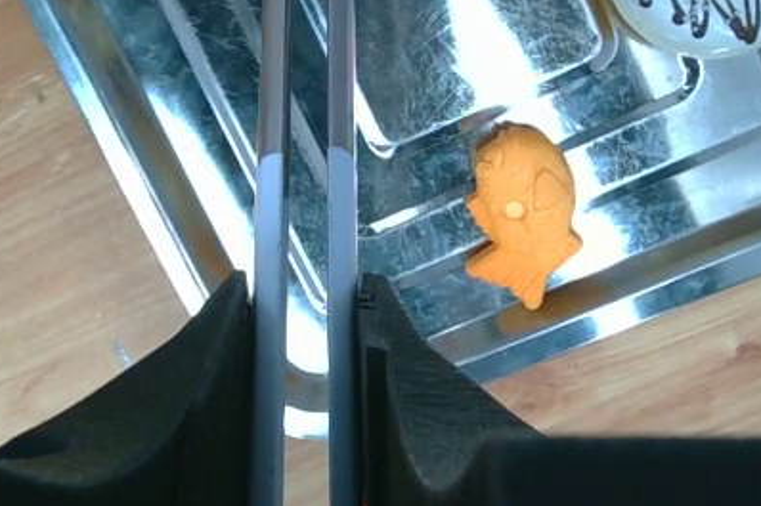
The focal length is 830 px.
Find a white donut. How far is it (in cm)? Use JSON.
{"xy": [706, 8], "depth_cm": 23.8}
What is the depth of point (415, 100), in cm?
28.4
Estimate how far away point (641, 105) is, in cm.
27.9
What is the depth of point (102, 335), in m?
0.317
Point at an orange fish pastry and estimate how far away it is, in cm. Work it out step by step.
Pixel: (519, 205)
Edge pixels: (473, 216), (572, 216)
Size in the image = 572 - 473 = 99 px
True size: about 3.2 cm
Distance = focal length * true size / size in the image = 830 * 3.2 / 99 = 26.8 cm
